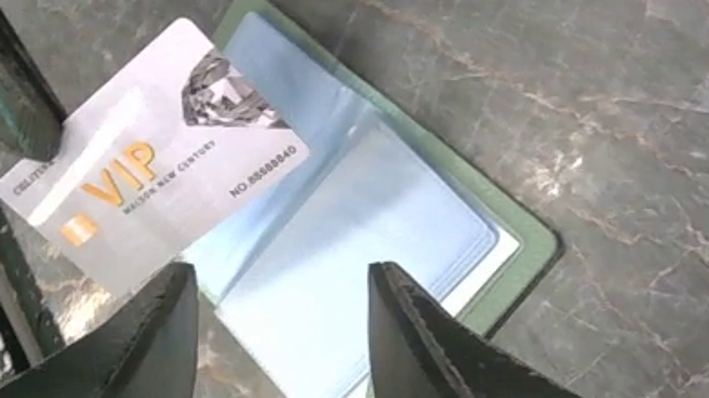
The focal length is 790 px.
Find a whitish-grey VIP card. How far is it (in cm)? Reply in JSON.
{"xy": [182, 146], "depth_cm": 22.4}
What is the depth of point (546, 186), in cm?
24.3
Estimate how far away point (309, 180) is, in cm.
28.2
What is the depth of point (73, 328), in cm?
35.1
